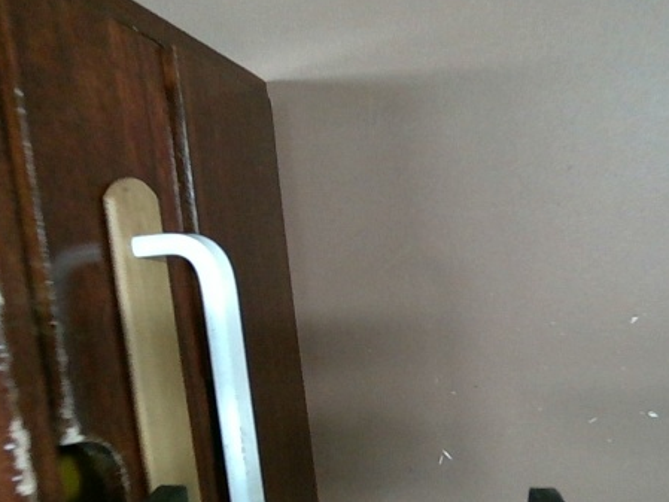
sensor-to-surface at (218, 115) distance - 28.8 cm
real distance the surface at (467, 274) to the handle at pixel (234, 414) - 17.6 cm
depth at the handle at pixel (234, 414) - 20.1 cm
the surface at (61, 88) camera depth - 19.1 cm
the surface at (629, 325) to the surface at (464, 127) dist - 14.4 cm
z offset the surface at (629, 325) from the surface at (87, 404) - 12.1 cm
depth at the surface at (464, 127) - 32.7 cm
